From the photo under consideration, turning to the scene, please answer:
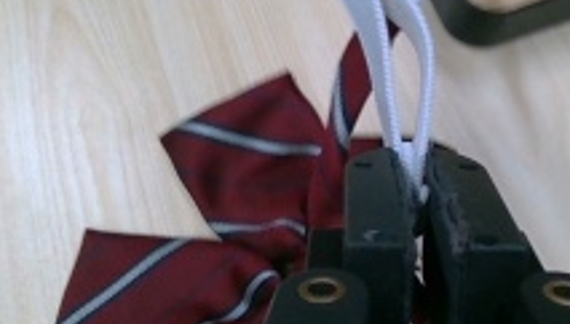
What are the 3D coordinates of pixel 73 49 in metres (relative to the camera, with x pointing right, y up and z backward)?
(-0.091, 0.049, -0.266)

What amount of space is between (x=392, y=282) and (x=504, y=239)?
0.02 m

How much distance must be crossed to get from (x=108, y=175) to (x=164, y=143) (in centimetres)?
2.5

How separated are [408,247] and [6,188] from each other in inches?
8.29

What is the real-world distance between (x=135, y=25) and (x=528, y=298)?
23.5 centimetres

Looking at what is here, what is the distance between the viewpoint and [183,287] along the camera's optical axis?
225 millimetres

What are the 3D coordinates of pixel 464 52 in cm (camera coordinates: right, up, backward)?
(8.1, 5.0, -25.4)

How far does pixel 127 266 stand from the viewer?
0.23m

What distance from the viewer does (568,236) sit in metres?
0.23

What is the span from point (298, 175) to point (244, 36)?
71 millimetres

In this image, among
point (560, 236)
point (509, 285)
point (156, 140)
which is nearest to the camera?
point (509, 285)

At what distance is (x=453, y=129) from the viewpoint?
0.793 ft

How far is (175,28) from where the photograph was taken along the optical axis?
266mm

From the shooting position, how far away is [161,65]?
0.854 ft

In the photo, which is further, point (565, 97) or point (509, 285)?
point (565, 97)

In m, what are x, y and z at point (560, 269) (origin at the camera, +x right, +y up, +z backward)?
(0.110, -0.043, -0.221)

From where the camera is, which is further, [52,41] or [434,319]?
[52,41]

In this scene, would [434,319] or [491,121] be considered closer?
[434,319]

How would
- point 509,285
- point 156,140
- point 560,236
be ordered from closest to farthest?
1. point 509,285
2. point 560,236
3. point 156,140

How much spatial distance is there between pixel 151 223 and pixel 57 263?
0.04 meters

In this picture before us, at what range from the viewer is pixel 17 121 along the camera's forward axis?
0.26 metres

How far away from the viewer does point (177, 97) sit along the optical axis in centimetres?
25.5

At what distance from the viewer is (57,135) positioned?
0.25 m
